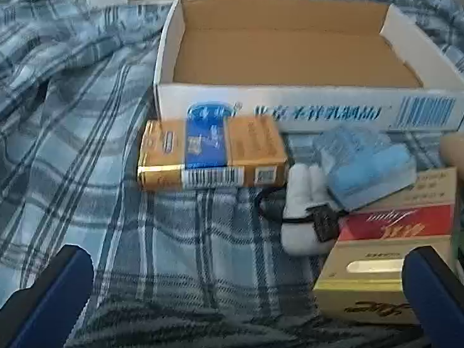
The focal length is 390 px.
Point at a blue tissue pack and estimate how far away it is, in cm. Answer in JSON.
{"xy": [365, 166], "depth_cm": 18.4}
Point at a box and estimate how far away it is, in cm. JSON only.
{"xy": [358, 286], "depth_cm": 14.2}
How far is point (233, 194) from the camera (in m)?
0.227
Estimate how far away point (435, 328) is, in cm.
8.4
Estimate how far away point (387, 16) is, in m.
0.404
